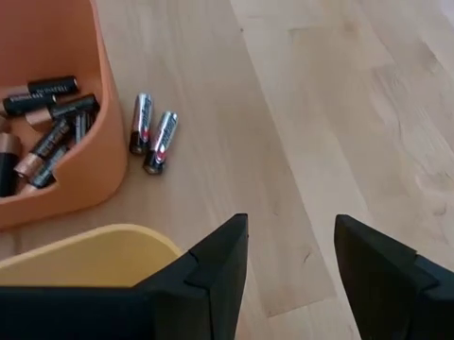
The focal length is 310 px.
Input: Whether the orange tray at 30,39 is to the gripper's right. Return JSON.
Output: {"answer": false}
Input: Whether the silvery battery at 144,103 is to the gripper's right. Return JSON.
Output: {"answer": false}
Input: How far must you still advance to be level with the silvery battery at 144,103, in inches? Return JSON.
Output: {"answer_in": 5.7}
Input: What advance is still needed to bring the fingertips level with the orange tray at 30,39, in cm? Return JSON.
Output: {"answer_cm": 14.2}
